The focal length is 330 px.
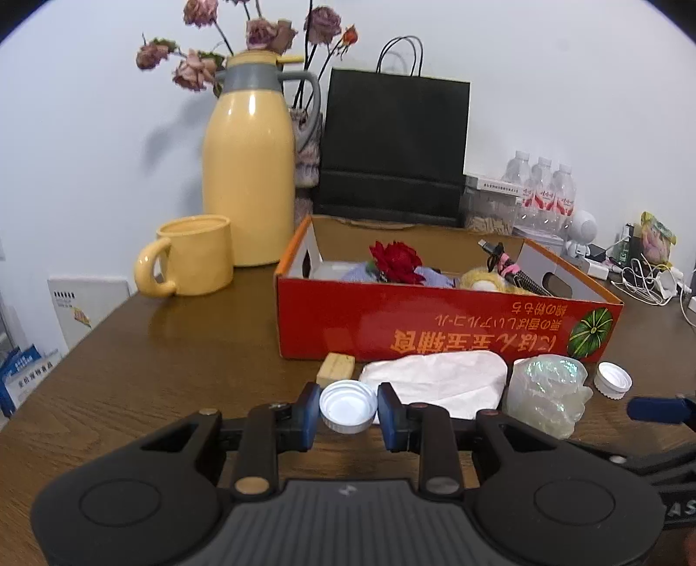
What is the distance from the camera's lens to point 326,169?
53.8 centimetres

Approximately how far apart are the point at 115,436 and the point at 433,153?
1.937 feet

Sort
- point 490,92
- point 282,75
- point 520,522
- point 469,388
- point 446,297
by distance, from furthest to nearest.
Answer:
point 490,92
point 282,75
point 446,297
point 469,388
point 520,522

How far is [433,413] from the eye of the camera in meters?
0.10

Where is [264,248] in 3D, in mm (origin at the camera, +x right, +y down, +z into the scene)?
(-118, -92, 435)

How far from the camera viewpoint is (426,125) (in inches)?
19.26

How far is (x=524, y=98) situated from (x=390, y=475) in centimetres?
77.8

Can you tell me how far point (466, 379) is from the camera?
216 mm

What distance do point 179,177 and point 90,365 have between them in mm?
581

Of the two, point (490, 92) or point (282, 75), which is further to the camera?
point (490, 92)

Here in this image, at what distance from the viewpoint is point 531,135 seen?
0.57 m

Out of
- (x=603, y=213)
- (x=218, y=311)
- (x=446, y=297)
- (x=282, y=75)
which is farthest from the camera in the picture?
(x=603, y=213)

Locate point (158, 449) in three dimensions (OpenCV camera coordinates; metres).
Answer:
(-0.054, 0.038, 0.074)

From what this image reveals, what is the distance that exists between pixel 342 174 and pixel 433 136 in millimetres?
180

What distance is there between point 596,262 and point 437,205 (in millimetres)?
412

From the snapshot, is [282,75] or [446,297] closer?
[446,297]

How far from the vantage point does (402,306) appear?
0.23 metres

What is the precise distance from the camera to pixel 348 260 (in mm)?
454

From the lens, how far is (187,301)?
341 mm

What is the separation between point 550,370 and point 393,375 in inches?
4.34

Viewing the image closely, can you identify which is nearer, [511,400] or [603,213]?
[511,400]

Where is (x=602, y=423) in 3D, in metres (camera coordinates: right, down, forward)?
(0.209, 0.090, 0.193)

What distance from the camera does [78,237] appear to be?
69.6 cm
